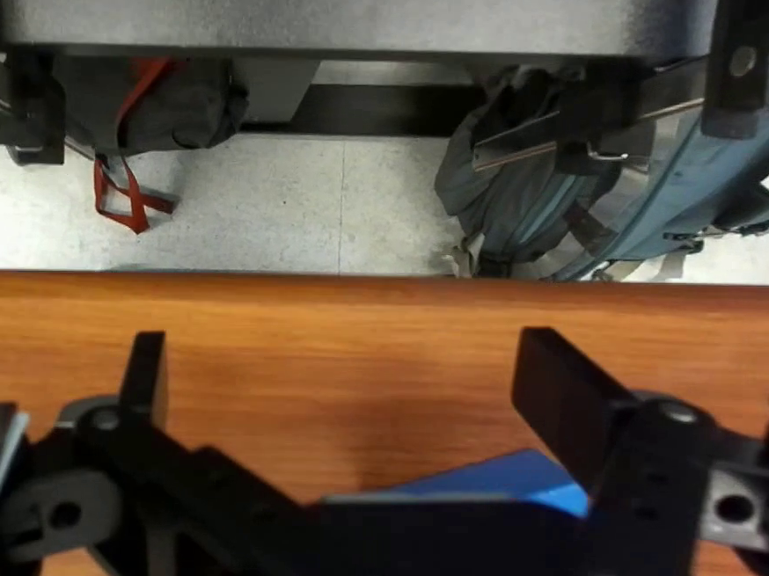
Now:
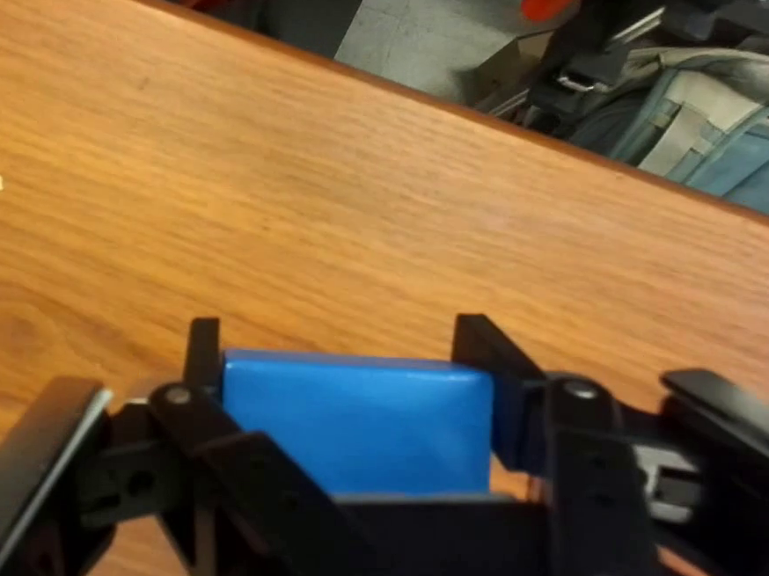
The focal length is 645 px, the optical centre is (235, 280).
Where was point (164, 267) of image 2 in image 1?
hidden
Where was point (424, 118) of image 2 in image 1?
[496, 326]
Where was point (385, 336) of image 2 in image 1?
hidden
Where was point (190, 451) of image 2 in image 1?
on the gripper
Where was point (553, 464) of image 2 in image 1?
on the gripper
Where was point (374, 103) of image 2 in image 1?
[441, 327]
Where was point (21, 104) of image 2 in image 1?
hidden
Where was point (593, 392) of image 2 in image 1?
on the gripper
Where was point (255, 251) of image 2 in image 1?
hidden
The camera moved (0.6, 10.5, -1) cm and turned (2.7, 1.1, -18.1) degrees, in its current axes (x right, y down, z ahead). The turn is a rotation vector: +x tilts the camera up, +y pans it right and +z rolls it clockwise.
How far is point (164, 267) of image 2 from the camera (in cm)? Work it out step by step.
In image 1: hidden, so can't triangulate
Estimated depth ≈ 22.1 cm
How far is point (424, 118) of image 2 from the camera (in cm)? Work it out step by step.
In image 1: (496, 326)
Lens distortion: small
Corrected for the turn = (496, 326) rotated by (-2.7, -1.1, 18.1) degrees = (452, 433)
Parallax in y = 433 - 118 = 315 px
Pixels from centre = 433 - 280 = 153 px
Depth = (focal length · move down - pixels from centre · move ahead) / parallax = (645 · 10.5 - 153 · (-1)) / 315 = (6772.5 - (-153)) / 315 = 6925.5 / 315 = 22.0 cm
